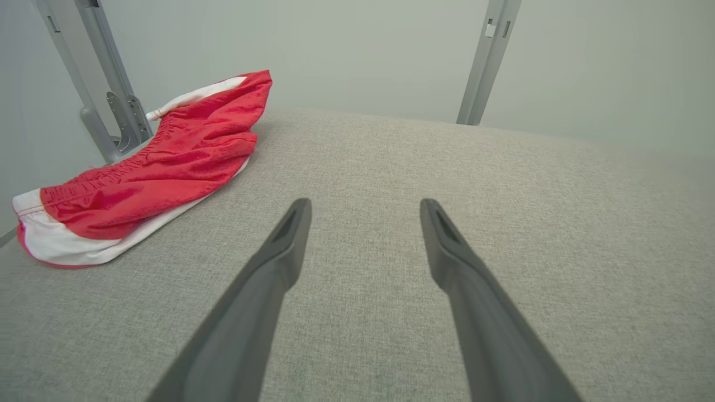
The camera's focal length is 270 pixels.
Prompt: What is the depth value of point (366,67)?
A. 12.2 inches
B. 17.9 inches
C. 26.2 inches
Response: C

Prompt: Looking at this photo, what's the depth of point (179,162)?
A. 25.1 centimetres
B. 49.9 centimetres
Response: A

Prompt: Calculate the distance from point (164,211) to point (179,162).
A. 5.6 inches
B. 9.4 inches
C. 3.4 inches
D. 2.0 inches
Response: D

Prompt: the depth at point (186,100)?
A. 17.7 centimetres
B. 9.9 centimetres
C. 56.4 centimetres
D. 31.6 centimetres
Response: D

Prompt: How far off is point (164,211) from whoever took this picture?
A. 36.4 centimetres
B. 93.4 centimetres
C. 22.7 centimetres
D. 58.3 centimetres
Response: C

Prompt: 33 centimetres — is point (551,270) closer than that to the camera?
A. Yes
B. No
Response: A

